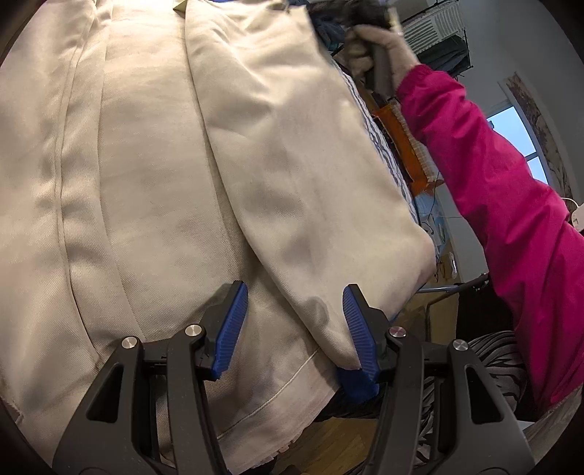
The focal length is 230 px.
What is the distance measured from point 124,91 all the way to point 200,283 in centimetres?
11.7

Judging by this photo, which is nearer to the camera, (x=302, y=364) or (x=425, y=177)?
(x=302, y=364)

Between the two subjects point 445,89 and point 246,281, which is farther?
point 445,89

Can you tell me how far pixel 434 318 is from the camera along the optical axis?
1.210 m

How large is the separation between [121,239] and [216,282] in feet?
0.168

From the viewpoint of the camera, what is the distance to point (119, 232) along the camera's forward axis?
7.6 cm

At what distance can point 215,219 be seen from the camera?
114mm

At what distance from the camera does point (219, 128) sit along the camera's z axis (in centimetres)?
12.4

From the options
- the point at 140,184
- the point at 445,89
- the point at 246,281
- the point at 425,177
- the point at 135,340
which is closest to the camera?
the point at 135,340

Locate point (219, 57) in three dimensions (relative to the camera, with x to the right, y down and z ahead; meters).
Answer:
(-0.051, -0.125, 0.120)

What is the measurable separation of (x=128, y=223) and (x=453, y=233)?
3.362 meters

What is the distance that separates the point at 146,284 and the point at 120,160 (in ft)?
0.194

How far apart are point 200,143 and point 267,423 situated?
0.166 metres

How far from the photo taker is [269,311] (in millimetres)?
121

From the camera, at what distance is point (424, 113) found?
0.702 ft

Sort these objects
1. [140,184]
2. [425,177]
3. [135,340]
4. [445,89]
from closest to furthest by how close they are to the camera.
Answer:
[135,340] < [140,184] < [445,89] < [425,177]

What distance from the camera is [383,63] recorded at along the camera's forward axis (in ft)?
0.665

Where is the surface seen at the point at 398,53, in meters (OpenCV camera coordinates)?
(0.129, -0.214, 0.183)

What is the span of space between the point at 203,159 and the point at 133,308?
0.086 m

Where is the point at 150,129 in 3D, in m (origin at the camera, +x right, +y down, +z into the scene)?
(-0.075, -0.055, 0.095)

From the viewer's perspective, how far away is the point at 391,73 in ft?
0.707

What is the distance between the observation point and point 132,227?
0.265 feet

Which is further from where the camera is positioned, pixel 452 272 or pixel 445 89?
pixel 452 272
